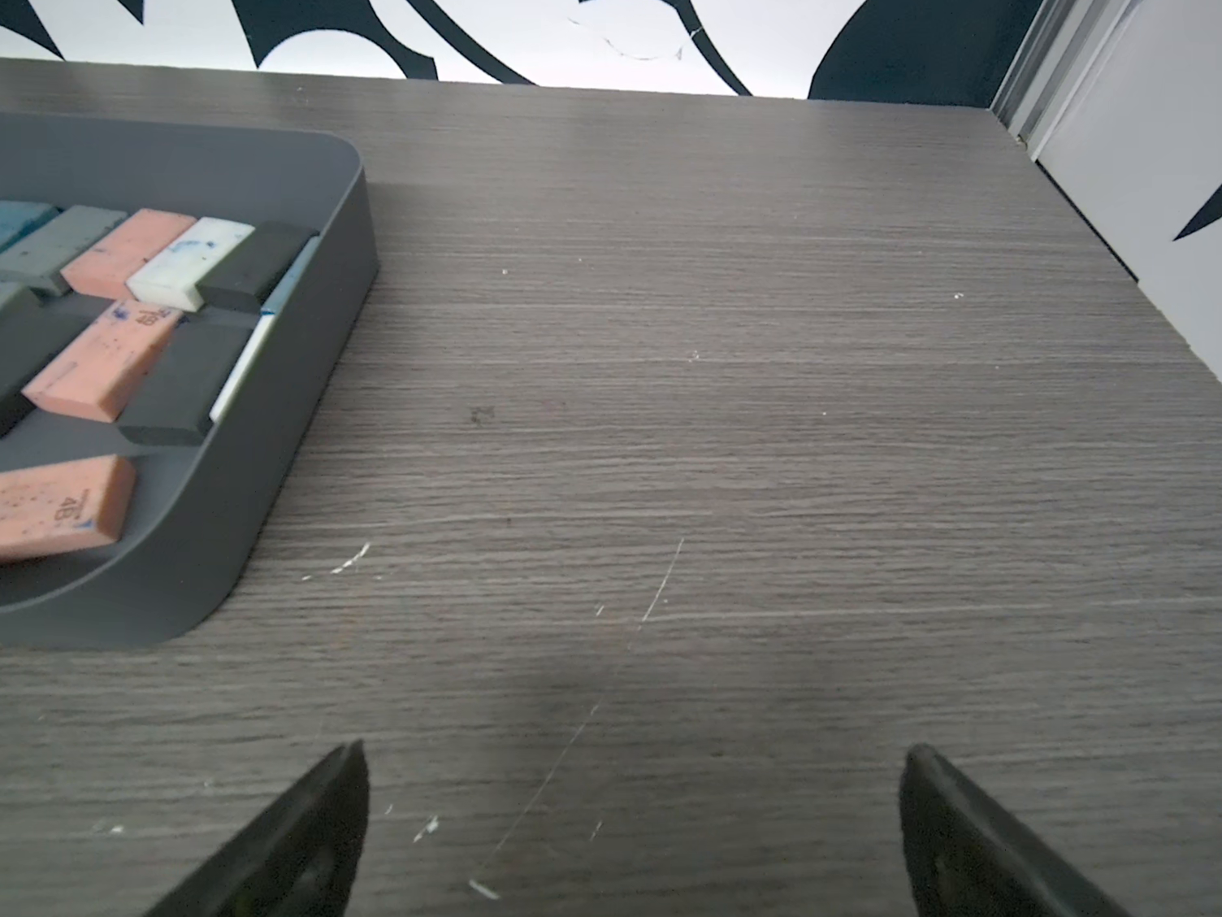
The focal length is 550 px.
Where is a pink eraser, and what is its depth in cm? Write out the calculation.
Location: (50, 510)
Opposite edges: (12, 470), (26, 559)
Apparent span = sqrt((26 - 12)**2 + (559 - 470)**2) = 90 px
Physical span ~ 2.7 cm
Distance = focal length * physical span / apparent span = 550 * 2.7 / 90 = 16.5 cm
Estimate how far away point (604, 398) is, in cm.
20.8
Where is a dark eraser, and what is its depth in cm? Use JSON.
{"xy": [235, 286], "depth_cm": 20.9}
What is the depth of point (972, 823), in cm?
7.3
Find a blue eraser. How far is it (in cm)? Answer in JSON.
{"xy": [7, 215], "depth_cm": 22.9}
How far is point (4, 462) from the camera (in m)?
0.17
